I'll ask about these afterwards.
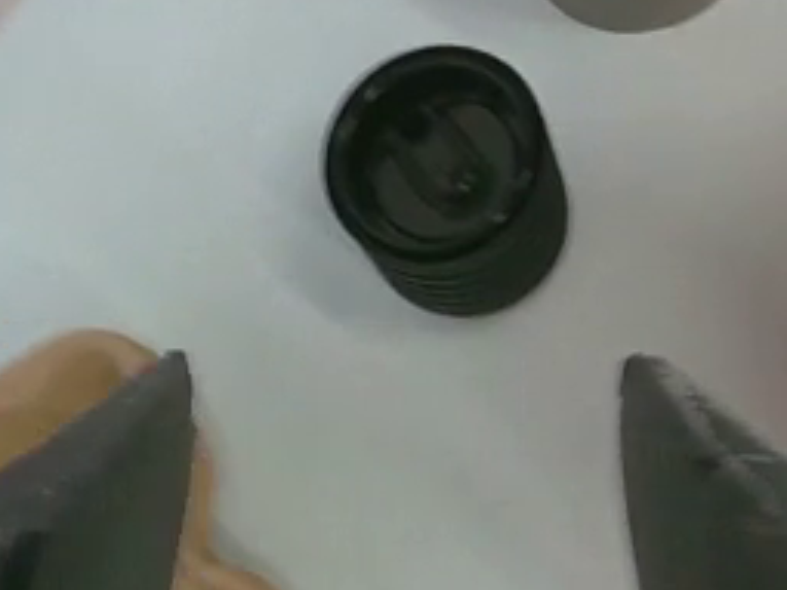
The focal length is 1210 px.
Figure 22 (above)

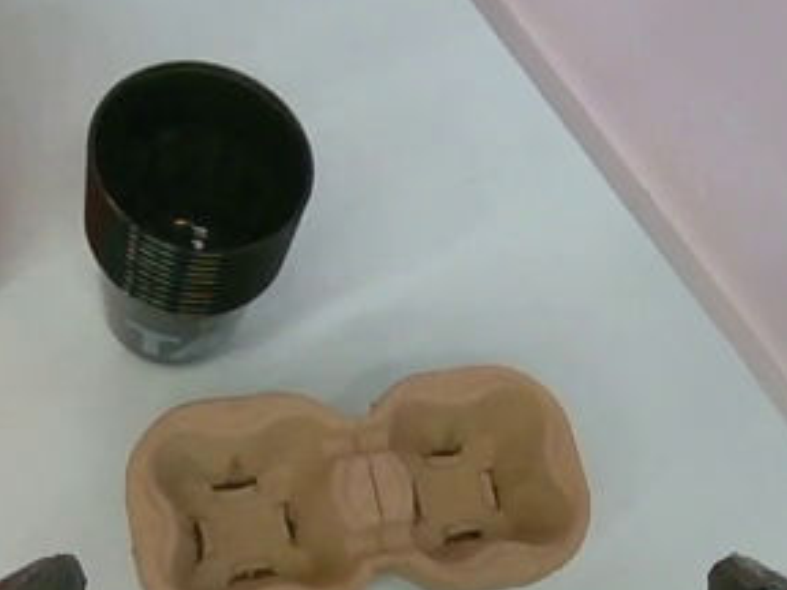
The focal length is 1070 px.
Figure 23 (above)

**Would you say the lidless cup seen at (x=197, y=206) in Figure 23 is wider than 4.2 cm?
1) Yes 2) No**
1

